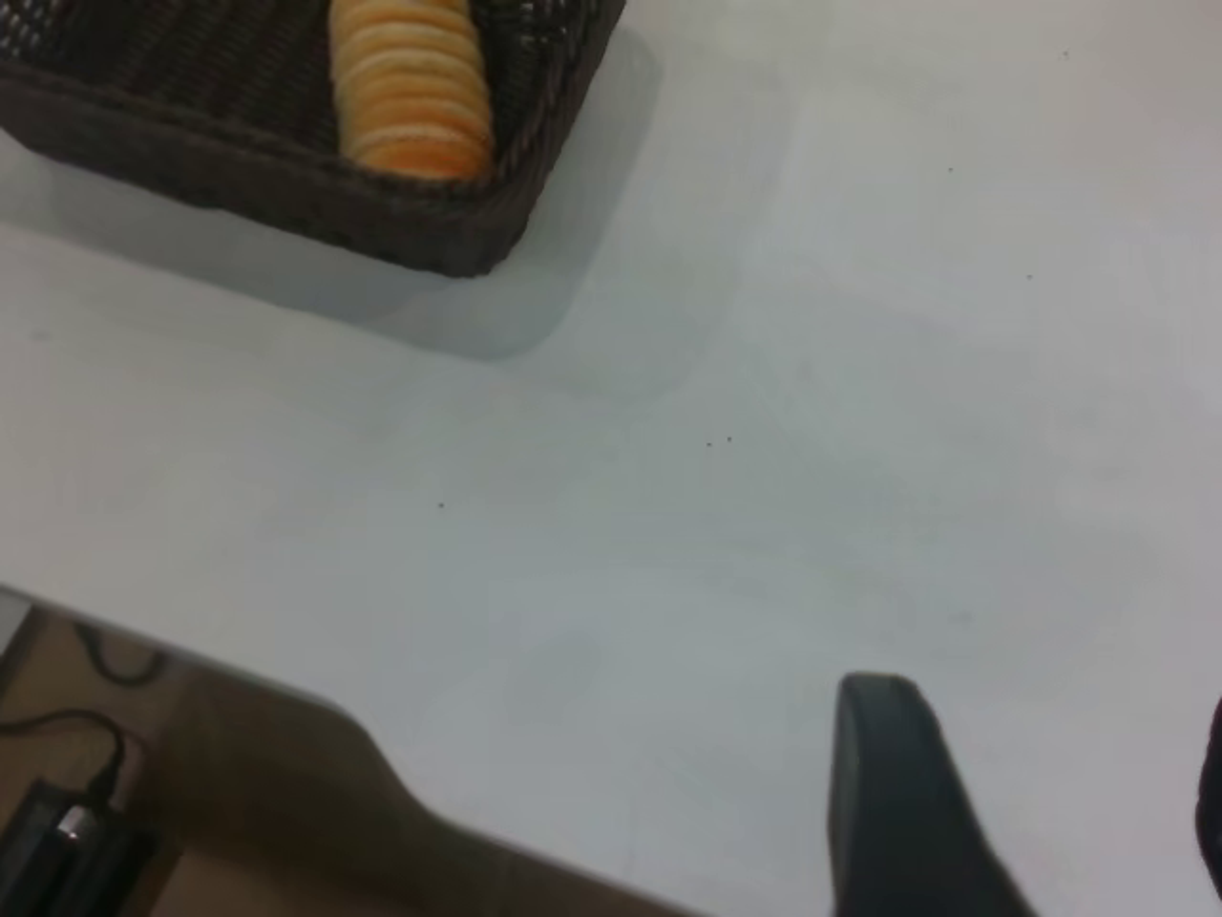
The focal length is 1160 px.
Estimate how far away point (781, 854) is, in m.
0.404
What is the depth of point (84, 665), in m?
1.318
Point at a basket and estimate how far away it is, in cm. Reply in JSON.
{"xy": [287, 211], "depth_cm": 47.7}
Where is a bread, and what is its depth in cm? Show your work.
Position in the image: (407, 86)
Edge pixels: (335, 91), (487, 91)
Apparent span = 487 - 335 = 152 px
Physical span: about 6.3 cm
Distance from the camera = focal length * physical span / apparent span = 1160 * 6.3 / 152 = 48.1 cm
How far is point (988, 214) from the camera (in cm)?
52.3
